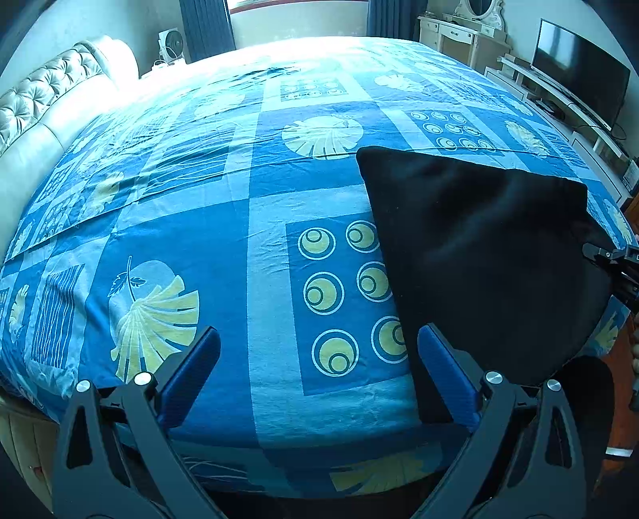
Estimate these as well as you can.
pixel of the blue patterned bedspread:
(x=224, y=280)
viewer distance to the surface at (x=311, y=313):
19.2 centimeters
the surface at (x=507, y=306) to the surface at (x=196, y=153) straight line:
44.8 centimeters
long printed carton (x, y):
not in the image
the bed seen at (x=256, y=224) distance from viewpoint:
24.4 centimeters
